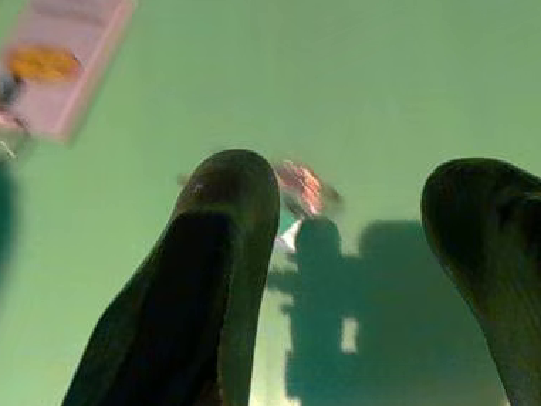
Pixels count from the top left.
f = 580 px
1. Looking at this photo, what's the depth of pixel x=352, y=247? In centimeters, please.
20.6 centimeters
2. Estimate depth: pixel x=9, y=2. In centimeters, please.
26.0 centimeters
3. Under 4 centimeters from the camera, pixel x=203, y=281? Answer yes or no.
no
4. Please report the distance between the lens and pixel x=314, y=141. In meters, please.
0.219 meters
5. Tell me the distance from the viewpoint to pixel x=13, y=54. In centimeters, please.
25.1 centimeters
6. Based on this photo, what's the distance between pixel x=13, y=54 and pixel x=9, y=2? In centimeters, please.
2.9 centimeters
